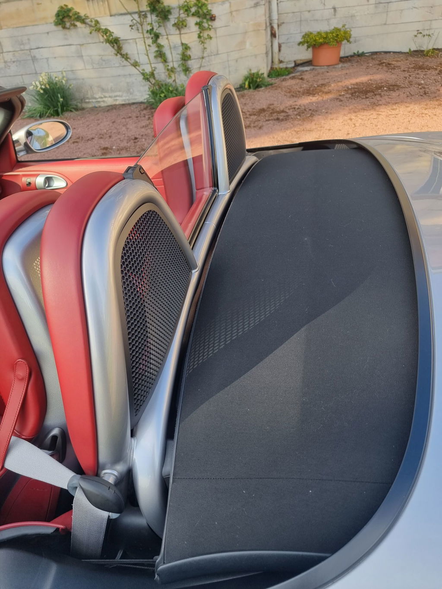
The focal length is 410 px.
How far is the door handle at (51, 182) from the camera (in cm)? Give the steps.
Endpoints: (35, 181), (67, 182)
True size ≈ 14.1 cm
Apparent size = sqrt((67 - 35)^2 + (182 - 181)^2) = 32 px
Depth = focal length * true size / apparent size = 410 * 14.1 / 32 = 180.7 cm
